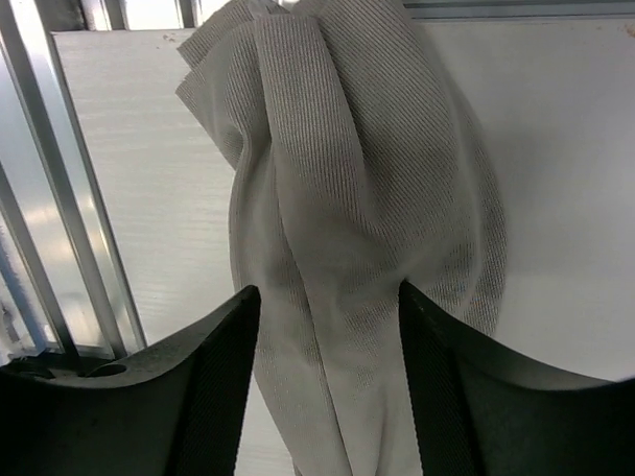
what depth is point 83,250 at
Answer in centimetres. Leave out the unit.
18.8
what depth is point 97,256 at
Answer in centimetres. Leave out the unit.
18.8
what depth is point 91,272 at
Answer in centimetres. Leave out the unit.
19.4
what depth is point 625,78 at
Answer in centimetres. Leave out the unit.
11.6
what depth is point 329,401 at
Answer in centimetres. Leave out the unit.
17.9
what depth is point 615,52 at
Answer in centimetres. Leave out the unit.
11.4
